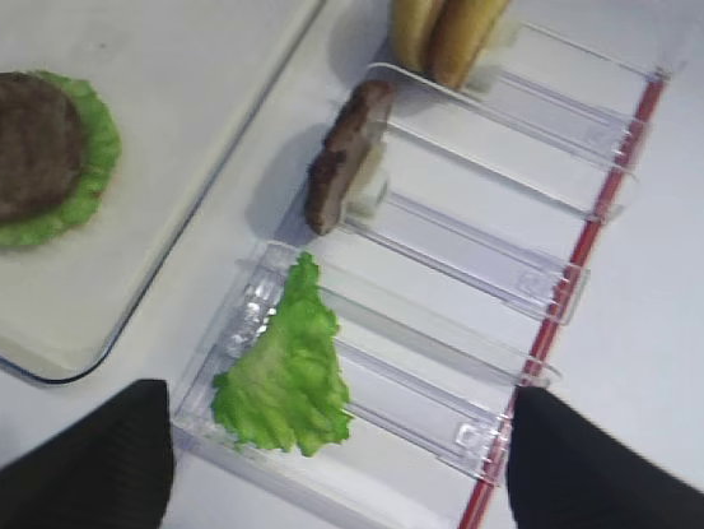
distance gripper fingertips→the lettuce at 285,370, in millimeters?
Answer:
183
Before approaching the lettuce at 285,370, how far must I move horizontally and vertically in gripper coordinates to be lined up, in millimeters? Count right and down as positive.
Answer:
[-30, 81]
